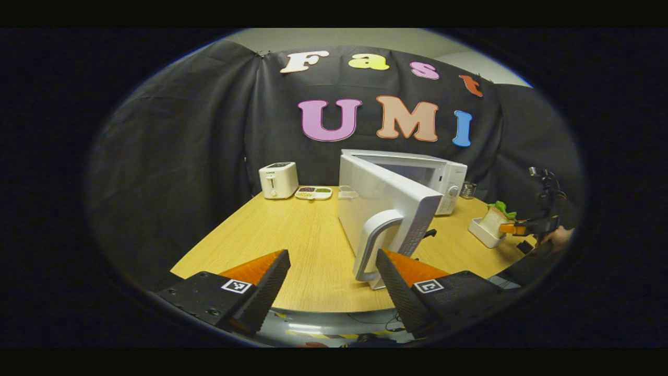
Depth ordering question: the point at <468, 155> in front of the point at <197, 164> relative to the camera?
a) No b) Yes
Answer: a
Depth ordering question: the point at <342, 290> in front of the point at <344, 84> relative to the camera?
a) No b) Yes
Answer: b
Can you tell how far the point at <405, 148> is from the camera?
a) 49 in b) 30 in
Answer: b
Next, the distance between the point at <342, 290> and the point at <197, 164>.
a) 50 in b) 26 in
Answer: b
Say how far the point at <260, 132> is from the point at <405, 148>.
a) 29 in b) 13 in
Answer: a
